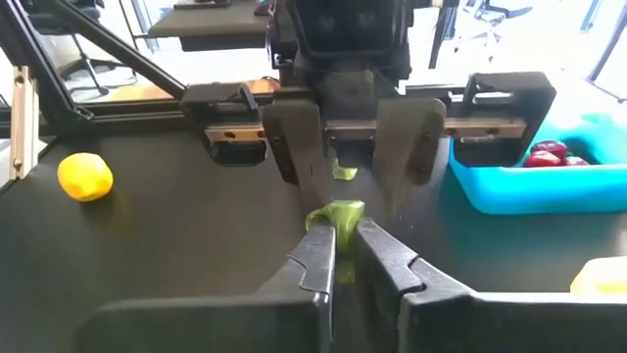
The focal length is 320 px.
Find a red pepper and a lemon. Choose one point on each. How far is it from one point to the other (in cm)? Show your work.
Red pepper: pixel (541, 158), depth ≈ 38.0 cm
Lemon: pixel (83, 172), depth ≈ 34.4 cm
Gap in the image plane ≈ 52.3 cm
Depth gap = 38.0 - 34.4 = 3.6 cm
Distance = √(gap in the image plane² + depth gap²) = √(52.3² + 3.6²) = 52.4 cm
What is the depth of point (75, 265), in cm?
30.4
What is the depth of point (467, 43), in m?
3.31
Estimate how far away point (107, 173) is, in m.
0.37
